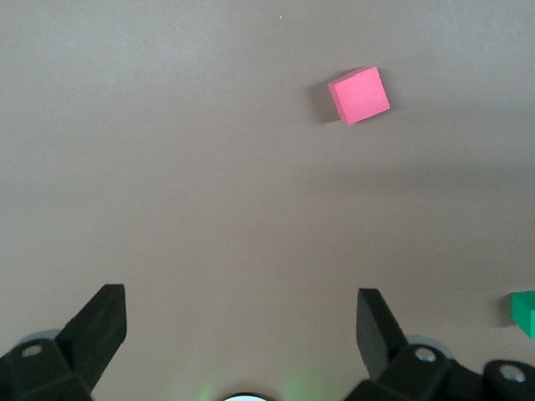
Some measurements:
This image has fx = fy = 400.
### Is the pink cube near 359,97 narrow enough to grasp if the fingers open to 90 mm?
yes

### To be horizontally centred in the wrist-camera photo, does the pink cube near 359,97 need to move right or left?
left

